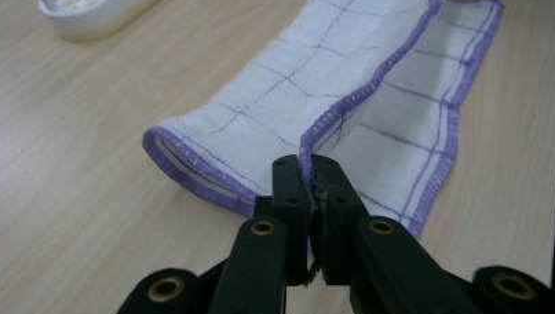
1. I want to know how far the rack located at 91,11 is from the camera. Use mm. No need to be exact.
243
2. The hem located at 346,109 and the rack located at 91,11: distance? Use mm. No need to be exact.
227
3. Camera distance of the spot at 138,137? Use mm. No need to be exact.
195
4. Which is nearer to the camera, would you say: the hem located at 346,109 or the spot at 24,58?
hem located at 346,109
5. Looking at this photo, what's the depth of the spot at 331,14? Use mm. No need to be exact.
248
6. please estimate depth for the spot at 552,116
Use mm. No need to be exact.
182
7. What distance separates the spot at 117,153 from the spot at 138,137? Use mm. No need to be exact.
16
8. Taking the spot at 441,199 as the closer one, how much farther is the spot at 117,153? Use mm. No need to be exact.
31
